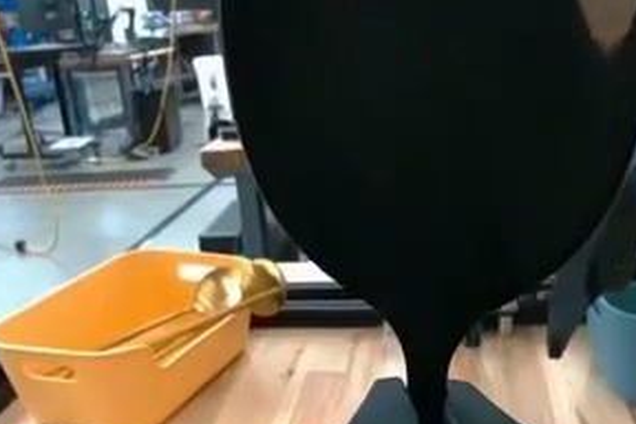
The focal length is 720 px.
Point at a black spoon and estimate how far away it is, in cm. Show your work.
Location: (431, 87)
Opposite edges: (250, 164), (626, 164)
Apparent size = 626 - 250 = 376 px
Actual size ≈ 4.8 cm
Distance from the camera = focal length × actual size / apparent size = 720 × 4.8 / 376 = 9.2 cm
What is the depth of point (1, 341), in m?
0.542
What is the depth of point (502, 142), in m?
0.091
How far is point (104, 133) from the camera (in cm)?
551.4
